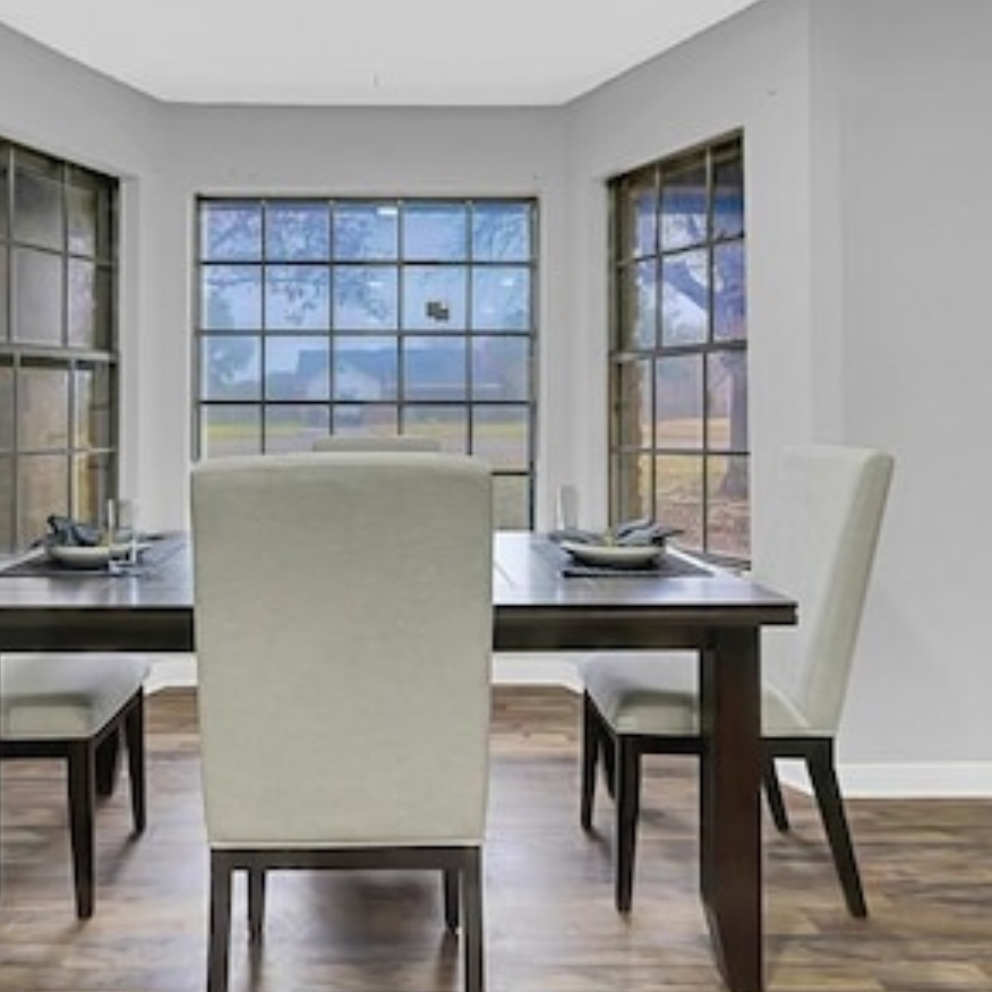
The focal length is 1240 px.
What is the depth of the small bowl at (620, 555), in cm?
253.9
